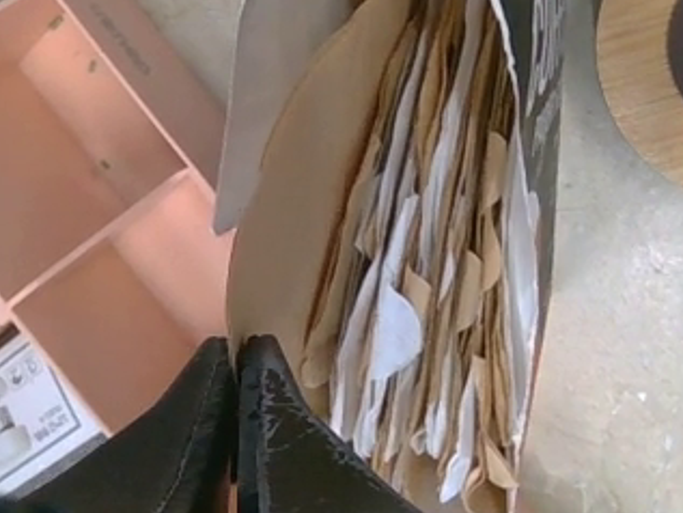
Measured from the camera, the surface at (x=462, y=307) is 0.180 m away.
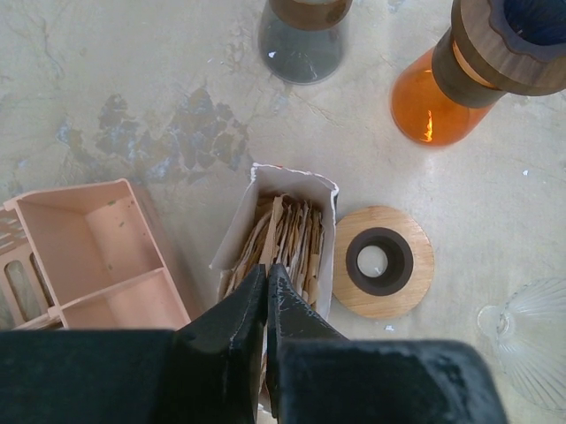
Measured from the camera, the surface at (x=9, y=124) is 0.330 m away.
